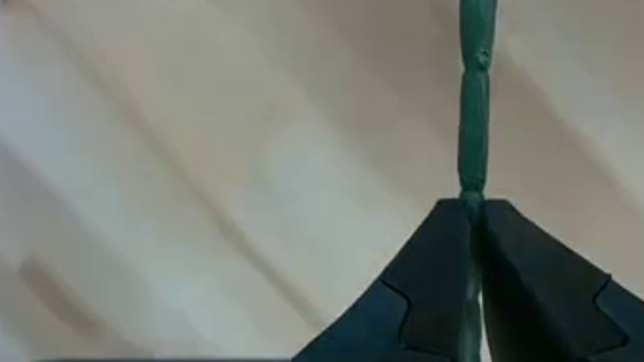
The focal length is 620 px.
nearer of the spot at (75, 288) and the spot at (225, 258) ... The spot at (225, 258)
nearer of the spot at (294, 130) and the spot at (507, 170) ... The spot at (507, 170)
nearer of the spot at (574, 52) and the spot at (136, 69) ... The spot at (574, 52)
measured depth of the spot at (166, 252) ... 19.9 cm
